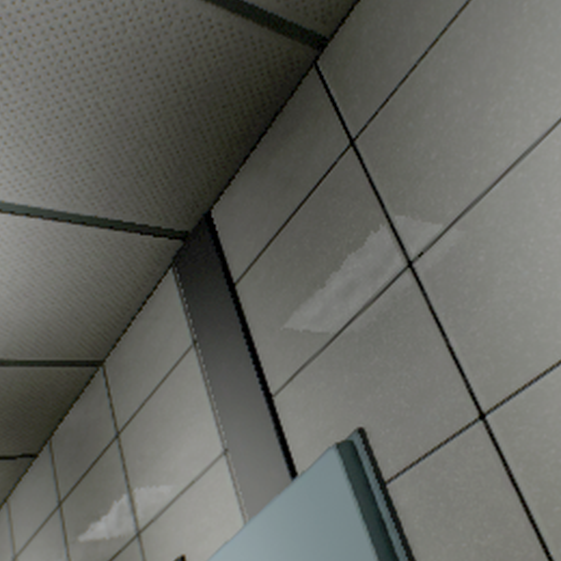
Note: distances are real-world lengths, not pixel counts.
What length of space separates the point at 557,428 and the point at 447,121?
879 mm

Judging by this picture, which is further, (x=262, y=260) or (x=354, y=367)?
(x=262, y=260)

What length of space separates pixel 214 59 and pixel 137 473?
1.88 metres

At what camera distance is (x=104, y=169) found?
2.52 metres

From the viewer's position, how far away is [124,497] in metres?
3.27

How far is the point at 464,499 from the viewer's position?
170 cm

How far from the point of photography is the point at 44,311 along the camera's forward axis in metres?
3.08

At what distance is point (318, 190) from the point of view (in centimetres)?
232

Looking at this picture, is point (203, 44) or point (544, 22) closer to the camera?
point (544, 22)

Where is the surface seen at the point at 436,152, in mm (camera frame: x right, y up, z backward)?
(445, 354, -1904)

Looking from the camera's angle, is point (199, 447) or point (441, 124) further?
point (199, 447)

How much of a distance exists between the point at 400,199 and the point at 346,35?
63 cm

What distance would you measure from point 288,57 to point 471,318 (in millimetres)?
1114

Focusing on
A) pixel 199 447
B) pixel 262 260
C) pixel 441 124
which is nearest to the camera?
pixel 441 124

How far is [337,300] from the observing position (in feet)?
7.16

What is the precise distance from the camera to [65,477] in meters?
3.86

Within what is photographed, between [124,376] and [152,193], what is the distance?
1089mm

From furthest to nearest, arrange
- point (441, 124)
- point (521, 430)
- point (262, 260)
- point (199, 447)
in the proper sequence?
point (199, 447) → point (262, 260) → point (441, 124) → point (521, 430)

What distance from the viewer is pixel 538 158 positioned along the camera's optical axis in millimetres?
1631

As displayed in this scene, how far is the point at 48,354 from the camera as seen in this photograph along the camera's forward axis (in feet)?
11.0

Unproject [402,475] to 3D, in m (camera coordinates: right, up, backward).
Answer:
(0.35, -0.55, -1.88)

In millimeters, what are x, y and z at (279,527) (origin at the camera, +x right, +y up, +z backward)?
(6, -729, -2006)

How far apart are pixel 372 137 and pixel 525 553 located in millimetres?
1267
